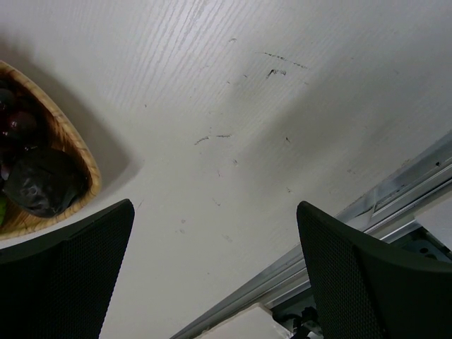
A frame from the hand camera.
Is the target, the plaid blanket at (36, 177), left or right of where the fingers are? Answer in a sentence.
No plaid blanket in view, so I can't say.
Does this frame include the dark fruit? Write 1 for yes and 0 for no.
1
